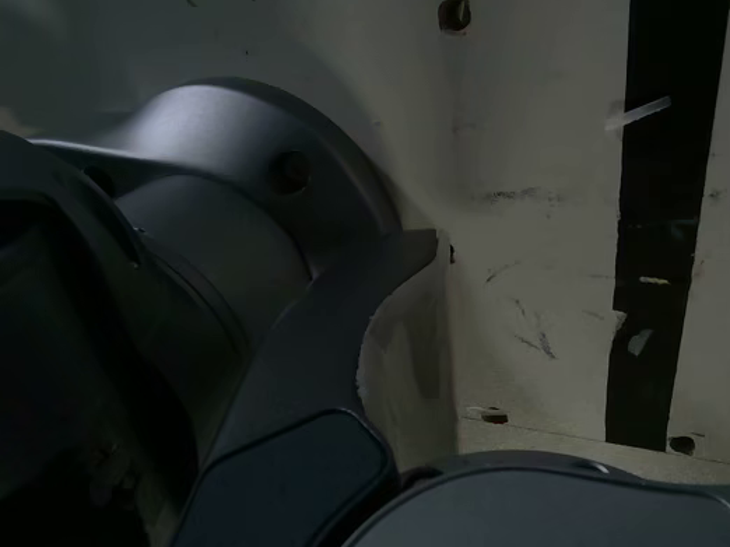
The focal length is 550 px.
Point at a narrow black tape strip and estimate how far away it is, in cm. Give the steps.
Location: (670, 203)
Edge pixels: (620, 190), (700, 201)
Apparent size = sqrt((700 - 620)^2 + (201 - 190)^2) = 81 px
True size: about 2.0 cm
Depth = focal length * true size / apparent size = 550 * 2.0 / 81 = 13.6 cm
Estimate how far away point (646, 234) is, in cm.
15.1
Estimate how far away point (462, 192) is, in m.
0.162
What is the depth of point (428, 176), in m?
0.163
